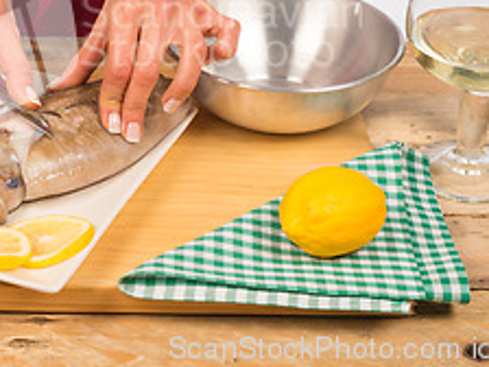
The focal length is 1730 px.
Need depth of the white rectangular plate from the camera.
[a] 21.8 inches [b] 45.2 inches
b
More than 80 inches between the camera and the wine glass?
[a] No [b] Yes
a
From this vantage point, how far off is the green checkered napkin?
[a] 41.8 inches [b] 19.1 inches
a
